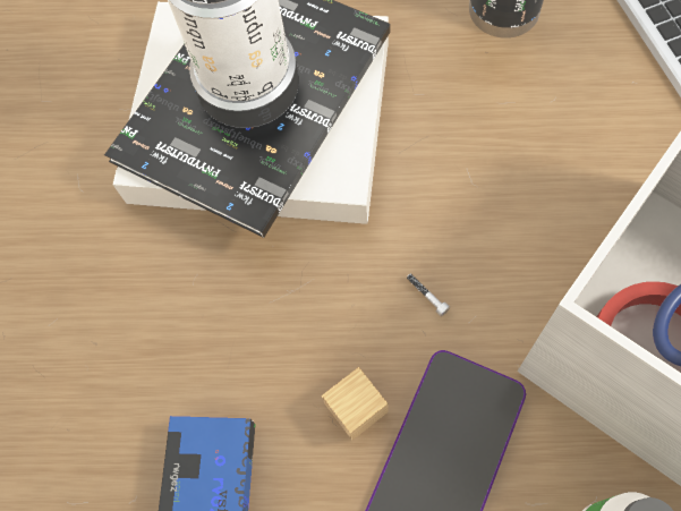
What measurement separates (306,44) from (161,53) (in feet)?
0.42

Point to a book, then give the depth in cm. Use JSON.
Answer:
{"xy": [263, 153], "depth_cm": 65.1}

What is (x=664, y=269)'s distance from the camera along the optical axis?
0.65m

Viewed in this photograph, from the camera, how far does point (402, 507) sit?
58.8cm

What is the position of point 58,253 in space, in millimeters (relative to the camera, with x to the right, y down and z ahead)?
(-237, -2, 686)

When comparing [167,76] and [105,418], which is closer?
[105,418]

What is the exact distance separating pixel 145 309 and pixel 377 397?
0.21 meters

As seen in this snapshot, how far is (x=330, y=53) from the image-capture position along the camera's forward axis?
68.2 cm

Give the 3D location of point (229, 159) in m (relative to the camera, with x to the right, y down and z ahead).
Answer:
(-0.089, -0.077, 0.651)

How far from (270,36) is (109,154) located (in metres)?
0.18

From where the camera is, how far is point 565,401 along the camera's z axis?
60.8cm

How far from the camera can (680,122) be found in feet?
2.28

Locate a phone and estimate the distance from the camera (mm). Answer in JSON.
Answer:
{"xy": [441, 468], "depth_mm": 596}

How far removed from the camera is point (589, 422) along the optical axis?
60.9cm

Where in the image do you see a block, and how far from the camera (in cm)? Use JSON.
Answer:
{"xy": [355, 403], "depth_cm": 59.1}

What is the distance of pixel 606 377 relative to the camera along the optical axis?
513 mm

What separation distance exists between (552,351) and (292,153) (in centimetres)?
25.6

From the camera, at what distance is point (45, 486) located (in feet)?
2.02
